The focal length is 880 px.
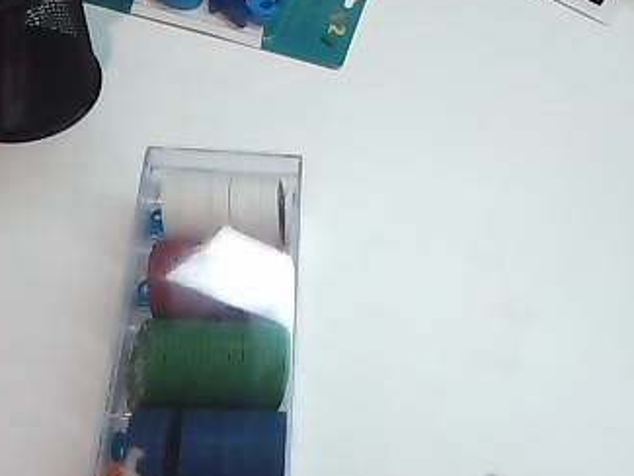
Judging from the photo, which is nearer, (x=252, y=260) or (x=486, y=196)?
(x=252, y=260)

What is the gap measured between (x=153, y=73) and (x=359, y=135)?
12.3 centimetres

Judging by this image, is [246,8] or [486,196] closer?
[486,196]

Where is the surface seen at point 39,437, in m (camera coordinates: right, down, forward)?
(-0.114, 0.082, 0.392)

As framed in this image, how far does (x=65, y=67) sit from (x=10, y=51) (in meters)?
0.039

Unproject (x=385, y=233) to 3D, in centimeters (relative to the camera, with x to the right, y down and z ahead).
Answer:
(3.5, -0.2, 46.1)

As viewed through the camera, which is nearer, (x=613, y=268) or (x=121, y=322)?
(x=121, y=322)

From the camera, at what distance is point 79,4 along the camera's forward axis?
44.8 centimetres

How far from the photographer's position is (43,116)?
1.532 ft

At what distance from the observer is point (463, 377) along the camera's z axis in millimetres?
420

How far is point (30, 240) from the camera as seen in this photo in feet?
1.452

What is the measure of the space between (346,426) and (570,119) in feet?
0.768

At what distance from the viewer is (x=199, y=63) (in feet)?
1.689

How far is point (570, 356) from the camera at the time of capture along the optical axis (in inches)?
16.93

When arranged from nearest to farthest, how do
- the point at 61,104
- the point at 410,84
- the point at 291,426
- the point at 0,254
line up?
the point at 291,426, the point at 0,254, the point at 61,104, the point at 410,84

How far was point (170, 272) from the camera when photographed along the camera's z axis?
394mm

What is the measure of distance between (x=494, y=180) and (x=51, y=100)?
0.781 feet

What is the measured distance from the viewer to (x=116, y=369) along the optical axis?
1.287 feet

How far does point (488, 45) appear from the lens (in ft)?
1.783

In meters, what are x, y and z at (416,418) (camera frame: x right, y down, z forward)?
(0.045, 0.081, 0.408)

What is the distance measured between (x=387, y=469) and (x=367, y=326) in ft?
0.223

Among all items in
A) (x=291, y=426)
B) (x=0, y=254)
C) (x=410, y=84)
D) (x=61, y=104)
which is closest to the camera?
(x=291, y=426)

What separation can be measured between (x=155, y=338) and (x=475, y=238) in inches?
6.93
